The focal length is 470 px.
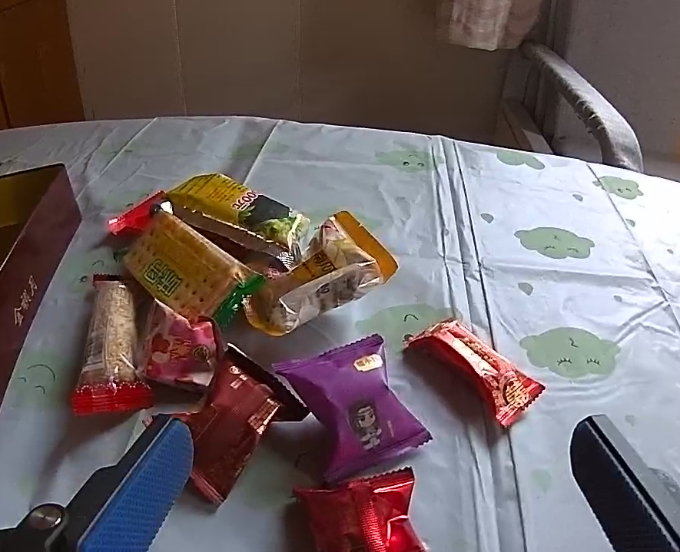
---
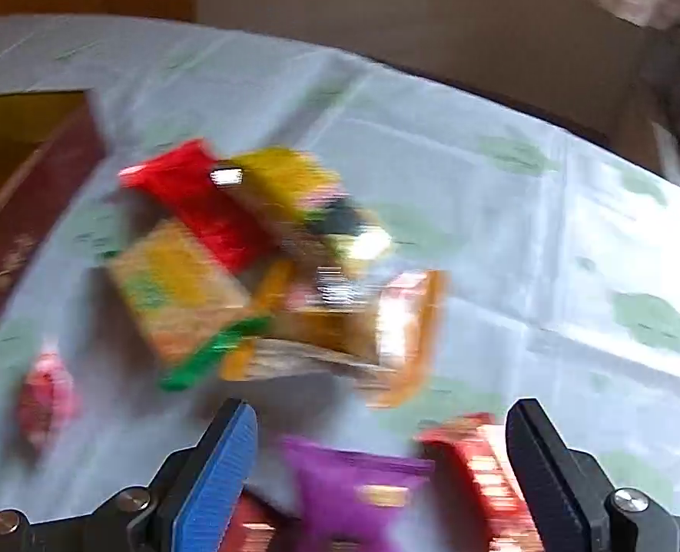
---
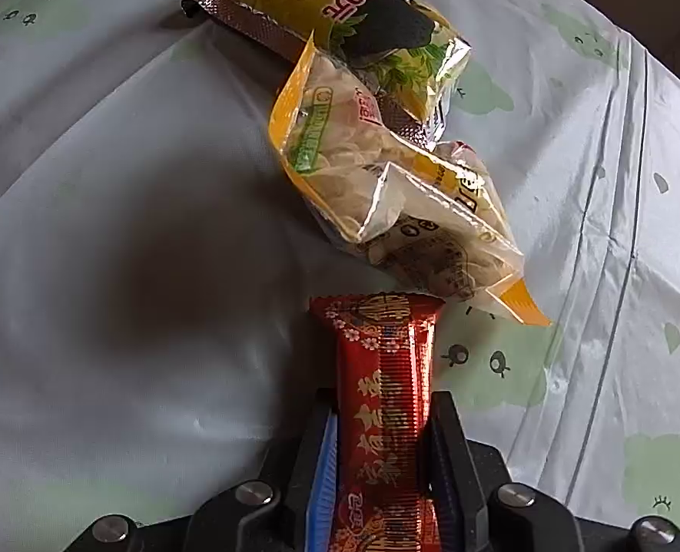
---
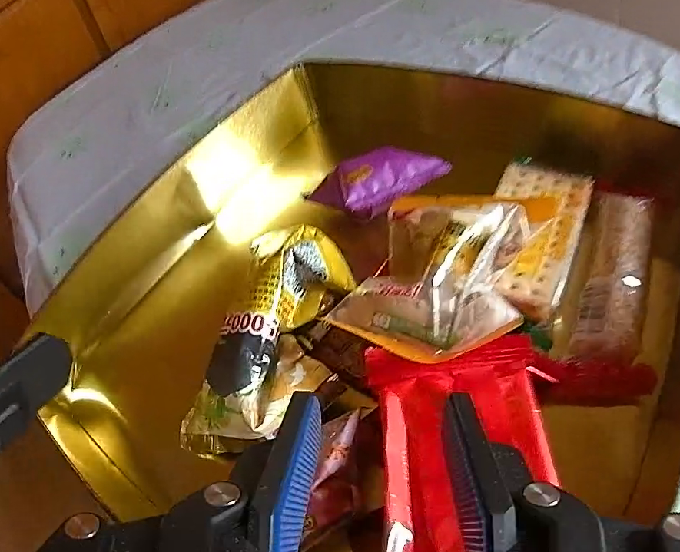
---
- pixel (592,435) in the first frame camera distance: 8.8 centimeters
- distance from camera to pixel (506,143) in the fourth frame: 26.9 centimeters
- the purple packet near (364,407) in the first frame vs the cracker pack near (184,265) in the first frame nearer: the purple packet
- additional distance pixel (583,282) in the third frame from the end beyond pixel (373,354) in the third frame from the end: 8.4 centimeters
